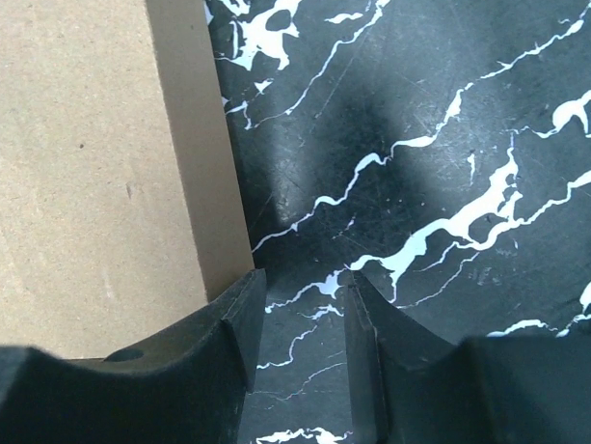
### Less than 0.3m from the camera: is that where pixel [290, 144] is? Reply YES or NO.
YES

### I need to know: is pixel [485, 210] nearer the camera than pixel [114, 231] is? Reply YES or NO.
NO

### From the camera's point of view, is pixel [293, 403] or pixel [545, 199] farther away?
Pixel [293, 403]

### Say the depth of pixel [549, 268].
Around 0.156m

